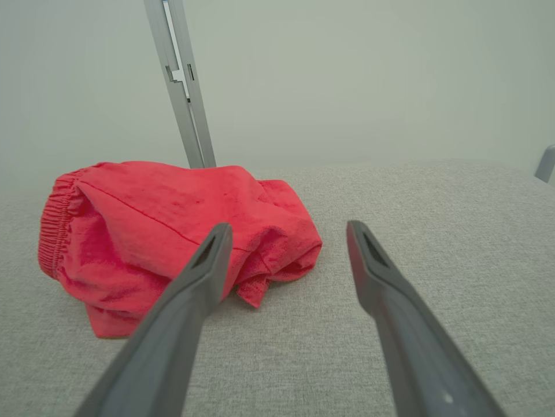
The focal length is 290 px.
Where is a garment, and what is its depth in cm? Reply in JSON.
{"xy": [157, 232], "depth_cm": 19.8}
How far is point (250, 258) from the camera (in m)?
0.209
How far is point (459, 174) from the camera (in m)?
0.395
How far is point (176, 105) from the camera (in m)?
0.701
